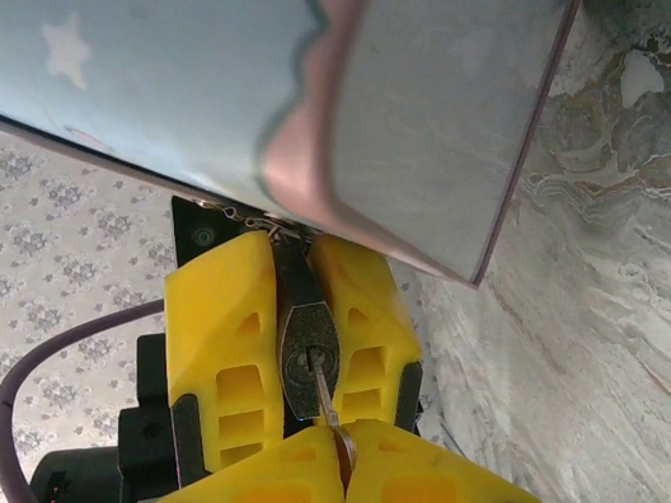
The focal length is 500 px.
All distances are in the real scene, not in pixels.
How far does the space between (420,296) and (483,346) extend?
27.7 centimetres

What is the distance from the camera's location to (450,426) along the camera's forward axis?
65.8cm

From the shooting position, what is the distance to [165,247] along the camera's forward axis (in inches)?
29.17

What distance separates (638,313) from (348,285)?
5.71 inches

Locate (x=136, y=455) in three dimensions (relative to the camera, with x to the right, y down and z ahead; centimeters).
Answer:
(-6.1, 6.3, 15.1)

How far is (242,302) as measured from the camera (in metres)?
0.102

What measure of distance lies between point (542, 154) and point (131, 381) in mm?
681

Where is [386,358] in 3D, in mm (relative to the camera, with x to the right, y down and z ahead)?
(12, 26, 119)

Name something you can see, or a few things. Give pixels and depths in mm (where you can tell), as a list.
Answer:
- padlock (309, 366): 106 mm
- key (325, 404): 103 mm
- tin (184, 71)

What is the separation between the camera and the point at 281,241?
0.113m

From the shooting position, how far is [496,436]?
0.437 m

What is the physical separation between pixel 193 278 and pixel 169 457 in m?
0.071

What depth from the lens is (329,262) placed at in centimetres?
10.9

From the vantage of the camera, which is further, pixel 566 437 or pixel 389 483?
pixel 566 437

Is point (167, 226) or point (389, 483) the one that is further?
point (167, 226)

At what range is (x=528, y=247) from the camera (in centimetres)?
28.9

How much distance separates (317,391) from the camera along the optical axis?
0.355 feet

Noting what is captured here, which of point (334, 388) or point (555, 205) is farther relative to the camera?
point (555, 205)
